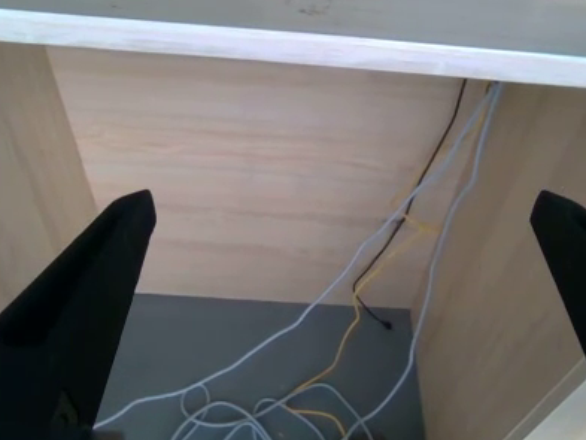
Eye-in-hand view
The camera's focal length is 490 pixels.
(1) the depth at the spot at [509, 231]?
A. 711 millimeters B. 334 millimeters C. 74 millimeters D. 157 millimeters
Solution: A
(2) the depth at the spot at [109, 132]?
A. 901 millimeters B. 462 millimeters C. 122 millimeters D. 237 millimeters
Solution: A
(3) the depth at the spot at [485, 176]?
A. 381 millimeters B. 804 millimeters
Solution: B
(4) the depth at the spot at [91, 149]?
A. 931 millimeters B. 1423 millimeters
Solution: A
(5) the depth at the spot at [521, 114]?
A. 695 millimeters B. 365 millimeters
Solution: A
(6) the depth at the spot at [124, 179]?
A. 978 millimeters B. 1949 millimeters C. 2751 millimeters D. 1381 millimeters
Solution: A
